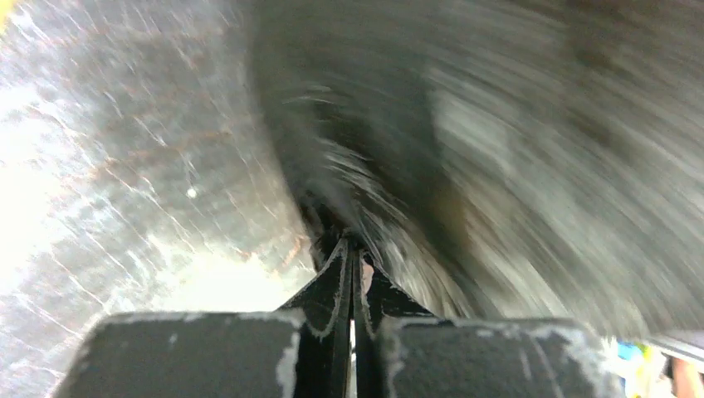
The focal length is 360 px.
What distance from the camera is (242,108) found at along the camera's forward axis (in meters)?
0.22

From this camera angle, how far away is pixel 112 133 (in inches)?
7.14

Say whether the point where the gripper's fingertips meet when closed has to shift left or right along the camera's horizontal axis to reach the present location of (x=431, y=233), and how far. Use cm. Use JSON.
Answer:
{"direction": "right", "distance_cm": 4.8}

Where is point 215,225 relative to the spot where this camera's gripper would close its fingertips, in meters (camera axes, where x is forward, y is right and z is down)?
(0.071, -0.086, -0.003)

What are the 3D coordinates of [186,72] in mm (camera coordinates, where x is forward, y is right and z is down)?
(199, -96, -71)

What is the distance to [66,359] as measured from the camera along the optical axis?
182 mm

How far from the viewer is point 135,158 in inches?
7.44

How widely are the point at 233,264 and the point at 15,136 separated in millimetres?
125

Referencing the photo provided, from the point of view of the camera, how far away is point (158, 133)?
0.19 metres

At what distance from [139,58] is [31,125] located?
0.06 meters

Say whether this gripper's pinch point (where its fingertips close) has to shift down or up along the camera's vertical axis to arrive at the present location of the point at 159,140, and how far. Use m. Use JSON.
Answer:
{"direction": "up", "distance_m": 0.051}

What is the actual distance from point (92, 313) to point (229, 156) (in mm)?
111

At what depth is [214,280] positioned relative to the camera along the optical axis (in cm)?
22.5

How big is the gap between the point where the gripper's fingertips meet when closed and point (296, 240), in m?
0.12

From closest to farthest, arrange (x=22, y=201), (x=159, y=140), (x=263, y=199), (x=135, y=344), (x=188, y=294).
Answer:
1. (x=135, y=344)
2. (x=22, y=201)
3. (x=159, y=140)
4. (x=188, y=294)
5. (x=263, y=199)

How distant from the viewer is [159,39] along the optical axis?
188mm

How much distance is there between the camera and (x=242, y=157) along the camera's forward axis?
22.5 centimetres

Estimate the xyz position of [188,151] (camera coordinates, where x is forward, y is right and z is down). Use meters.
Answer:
(0.205, -0.097, -0.028)

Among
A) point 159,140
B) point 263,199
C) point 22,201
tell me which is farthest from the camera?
point 263,199

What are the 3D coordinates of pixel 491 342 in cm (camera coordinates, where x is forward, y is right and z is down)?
(3.1, 1.2, 1.2)

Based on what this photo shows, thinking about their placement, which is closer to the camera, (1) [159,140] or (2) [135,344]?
(2) [135,344]

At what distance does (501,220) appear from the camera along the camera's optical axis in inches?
8.79

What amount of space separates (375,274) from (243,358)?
0.07 metres

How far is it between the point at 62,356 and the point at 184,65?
6.49 inches

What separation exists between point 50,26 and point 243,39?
0.09 metres

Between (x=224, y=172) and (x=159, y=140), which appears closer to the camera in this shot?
(x=159, y=140)
